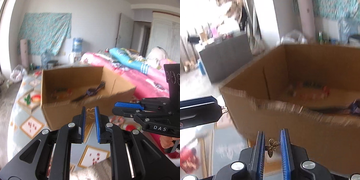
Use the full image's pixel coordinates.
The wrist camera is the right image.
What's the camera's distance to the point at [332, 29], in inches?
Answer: The camera is 79.5 in from the point at [332, 29].
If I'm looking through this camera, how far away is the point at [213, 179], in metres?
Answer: About 0.068 m from the camera.
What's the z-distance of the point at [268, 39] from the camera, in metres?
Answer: It's roughly 2.025 m from the lens.
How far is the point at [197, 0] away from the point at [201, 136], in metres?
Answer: Best guess: 2.717 m.
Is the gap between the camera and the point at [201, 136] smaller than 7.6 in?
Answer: No
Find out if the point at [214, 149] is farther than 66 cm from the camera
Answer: No
